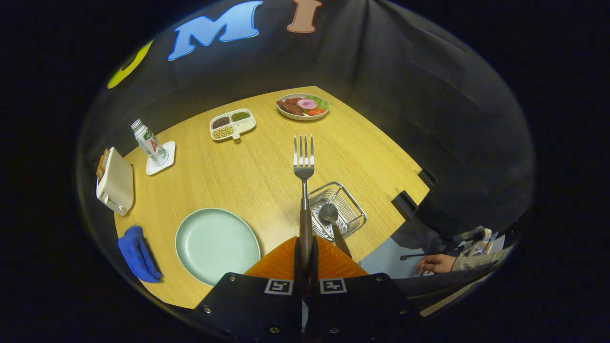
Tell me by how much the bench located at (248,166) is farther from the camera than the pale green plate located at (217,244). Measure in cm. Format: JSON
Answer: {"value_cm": 13.8}
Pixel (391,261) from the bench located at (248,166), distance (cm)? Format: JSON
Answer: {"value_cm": 130.7}
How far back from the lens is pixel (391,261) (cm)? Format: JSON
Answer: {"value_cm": 92.2}
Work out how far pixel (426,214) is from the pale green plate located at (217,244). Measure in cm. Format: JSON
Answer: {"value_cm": 131.2}
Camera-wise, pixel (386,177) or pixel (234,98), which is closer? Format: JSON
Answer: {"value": "pixel (386,177)"}
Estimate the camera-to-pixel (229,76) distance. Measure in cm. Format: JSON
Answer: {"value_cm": 43.4}
